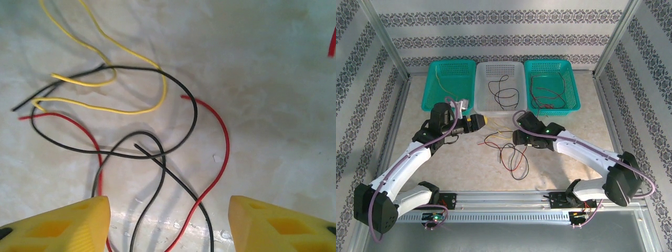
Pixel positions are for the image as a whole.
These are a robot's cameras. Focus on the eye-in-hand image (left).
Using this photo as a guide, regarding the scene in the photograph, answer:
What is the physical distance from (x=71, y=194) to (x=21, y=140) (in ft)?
0.301

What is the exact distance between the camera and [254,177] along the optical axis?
0.631 ft

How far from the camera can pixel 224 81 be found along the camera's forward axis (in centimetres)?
20.0

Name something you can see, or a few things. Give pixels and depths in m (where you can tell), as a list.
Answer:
- pale marbled table (273, 63): 0.192 m
- yellow wire (132, 112)

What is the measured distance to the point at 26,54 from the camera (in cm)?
24.9

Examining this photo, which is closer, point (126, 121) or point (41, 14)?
point (126, 121)

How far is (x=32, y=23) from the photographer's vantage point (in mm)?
248

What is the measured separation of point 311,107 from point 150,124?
15.1 centimetres

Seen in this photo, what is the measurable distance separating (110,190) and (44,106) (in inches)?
4.98

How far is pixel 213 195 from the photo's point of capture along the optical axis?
0.655 feet

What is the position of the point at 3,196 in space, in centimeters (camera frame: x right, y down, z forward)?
(-20.2, 8.4, 25.0)

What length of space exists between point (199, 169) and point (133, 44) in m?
0.148

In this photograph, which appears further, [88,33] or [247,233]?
[88,33]

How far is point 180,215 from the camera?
8.09 inches

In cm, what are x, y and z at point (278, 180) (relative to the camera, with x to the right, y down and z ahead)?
(10.2, 4.8, 18.8)

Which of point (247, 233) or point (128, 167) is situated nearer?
point (247, 233)

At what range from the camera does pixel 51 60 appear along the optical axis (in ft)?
0.791

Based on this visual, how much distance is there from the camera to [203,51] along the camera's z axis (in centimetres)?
20.5
